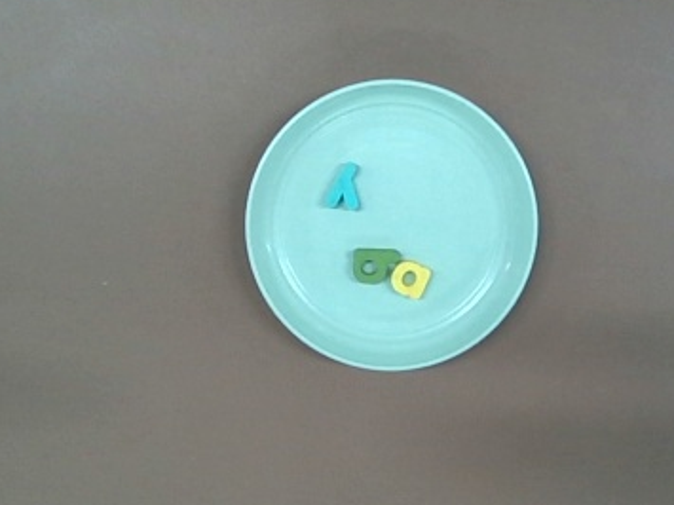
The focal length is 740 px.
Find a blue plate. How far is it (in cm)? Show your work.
Position in the image: (443, 185)
Endpoints: (245, 224), (536, 224)
Size in pixels = 536 - 245 = 291 px
Actual size ≈ 19.8 cm
Depth = focal length * actual size / size in pixels = 740 * 19.8 / 291 = 50.4 cm
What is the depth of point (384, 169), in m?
0.510
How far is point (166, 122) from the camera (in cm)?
51.2
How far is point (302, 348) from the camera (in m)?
0.540
